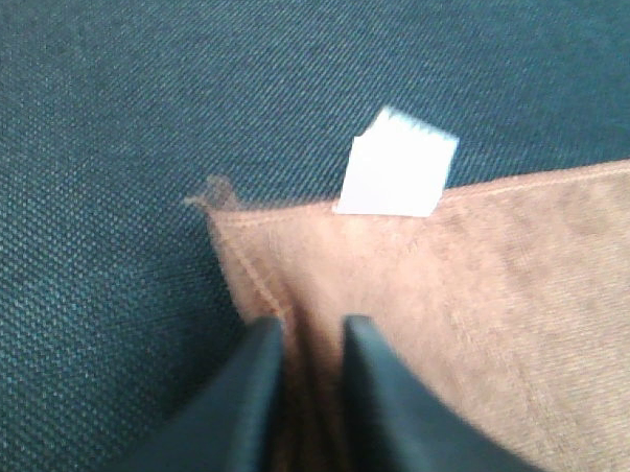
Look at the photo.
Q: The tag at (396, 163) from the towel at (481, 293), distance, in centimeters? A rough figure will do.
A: 5
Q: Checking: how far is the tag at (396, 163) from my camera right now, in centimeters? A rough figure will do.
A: 18
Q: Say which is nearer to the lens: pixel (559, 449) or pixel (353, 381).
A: pixel (353, 381)
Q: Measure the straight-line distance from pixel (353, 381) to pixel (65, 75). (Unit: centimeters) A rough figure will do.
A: 15
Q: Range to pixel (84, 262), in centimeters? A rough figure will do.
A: 15
